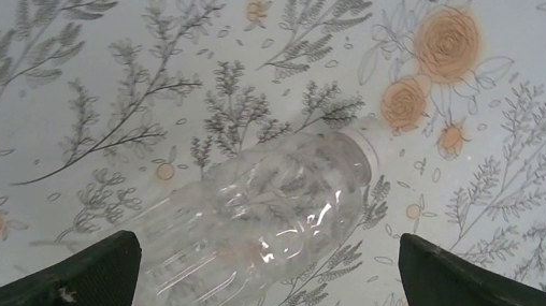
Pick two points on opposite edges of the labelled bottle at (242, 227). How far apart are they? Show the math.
True size ≈ 7.6 cm
Edges: (207, 176), (279, 280)
Size in the image = √((279 − 207)² + (280 − 176)²) = 126 px
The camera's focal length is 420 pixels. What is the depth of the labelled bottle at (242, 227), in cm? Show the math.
Depth = focal length × true size ÷ size in the image = 420 × 7.6 ÷ 126 = 25.3 cm
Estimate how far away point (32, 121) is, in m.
0.21
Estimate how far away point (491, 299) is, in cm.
8.6
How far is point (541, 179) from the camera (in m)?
0.27
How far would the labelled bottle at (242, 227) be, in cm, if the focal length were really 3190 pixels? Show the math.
Depth = focal length × true size ÷ size in the image = 3190 × 7.6 ÷ 126 = 192.4 cm
